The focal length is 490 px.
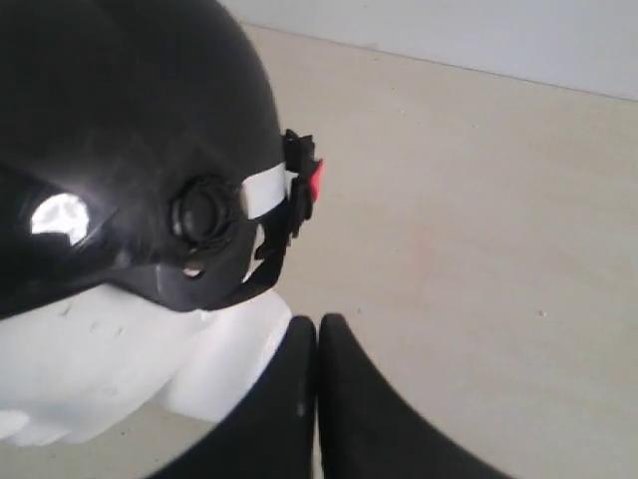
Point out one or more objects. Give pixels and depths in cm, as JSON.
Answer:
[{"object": "chin strap", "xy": [269, 259], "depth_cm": 25.3}]

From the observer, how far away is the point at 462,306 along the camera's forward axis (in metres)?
0.510

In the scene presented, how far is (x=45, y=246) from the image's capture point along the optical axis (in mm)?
152

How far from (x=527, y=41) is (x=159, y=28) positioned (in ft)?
1.708

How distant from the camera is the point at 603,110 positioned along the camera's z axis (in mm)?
610

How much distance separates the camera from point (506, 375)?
47.4 cm

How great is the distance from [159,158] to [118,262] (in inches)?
1.63

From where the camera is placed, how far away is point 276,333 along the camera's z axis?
0.453m

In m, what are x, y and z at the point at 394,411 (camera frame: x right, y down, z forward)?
(0.012, 0.030, 0.076)

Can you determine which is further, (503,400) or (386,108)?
(386,108)

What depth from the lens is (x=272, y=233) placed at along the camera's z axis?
0.253 meters

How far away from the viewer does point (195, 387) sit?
0.434 m

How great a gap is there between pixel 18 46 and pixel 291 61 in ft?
1.870

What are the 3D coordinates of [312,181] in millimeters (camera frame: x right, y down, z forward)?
(-3, -23, 295)

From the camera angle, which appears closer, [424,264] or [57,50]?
[57,50]

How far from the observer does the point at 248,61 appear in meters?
0.246

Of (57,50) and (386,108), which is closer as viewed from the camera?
(57,50)

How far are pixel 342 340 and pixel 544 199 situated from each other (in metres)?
0.525
